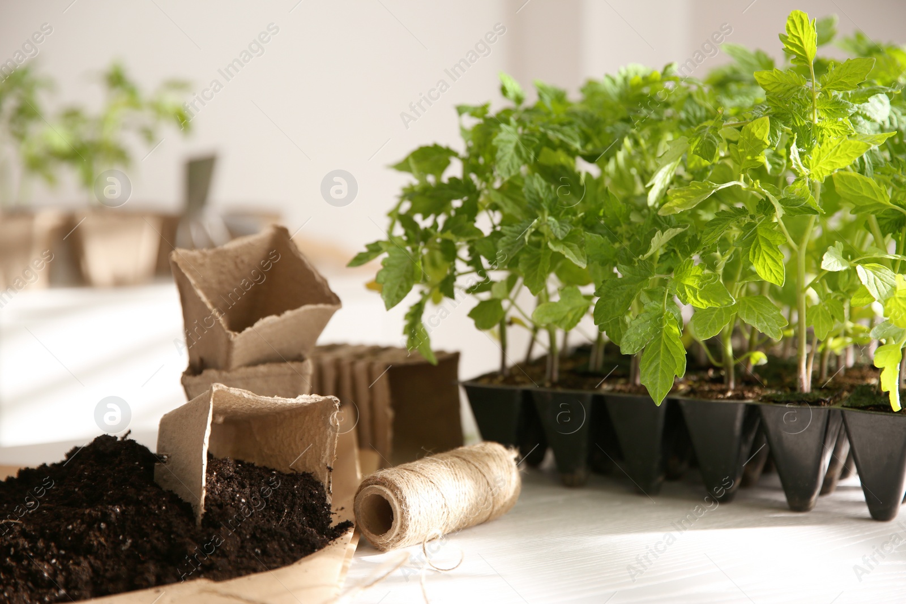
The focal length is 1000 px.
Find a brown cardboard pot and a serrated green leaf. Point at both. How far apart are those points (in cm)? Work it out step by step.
Brown cardboard pot: at (250, 300), depth ≈ 60.3 cm
Serrated green leaf: at (663, 362), depth ≈ 47.8 cm
Offset in the image plane ≈ 22.5 cm
Depth offset = 60.3 - 47.8 = 12.5 cm
Total distance = √(offset in the image plane² + depth offset²) = √(22.5² + 12.5²) = 25.7 cm
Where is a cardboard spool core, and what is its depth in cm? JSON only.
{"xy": [378, 513], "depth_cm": 51.8}
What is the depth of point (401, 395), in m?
0.650
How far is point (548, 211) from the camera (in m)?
0.544
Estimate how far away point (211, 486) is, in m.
0.472
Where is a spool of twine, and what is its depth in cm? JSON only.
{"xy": [437, 495], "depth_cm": 50.4}
